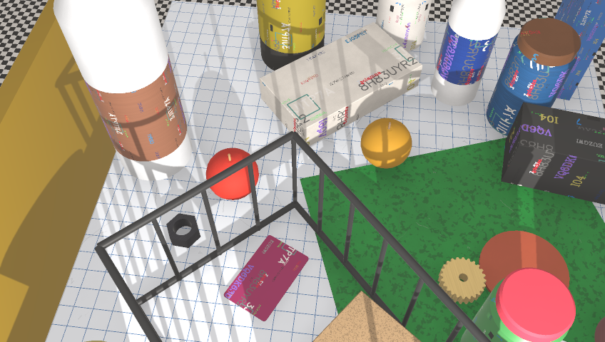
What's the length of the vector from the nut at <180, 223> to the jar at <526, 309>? Approximately 0.372 metres.
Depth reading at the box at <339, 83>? The camera is 0.732 metres from the box at <339, 83>.
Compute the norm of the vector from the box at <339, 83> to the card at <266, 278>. About 0.263 metres apart.
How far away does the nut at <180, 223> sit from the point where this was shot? That's 0.655 metres.
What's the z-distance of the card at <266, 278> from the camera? Looks like 0.625 metres.
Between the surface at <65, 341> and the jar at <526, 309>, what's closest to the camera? the jar at <526, 309>
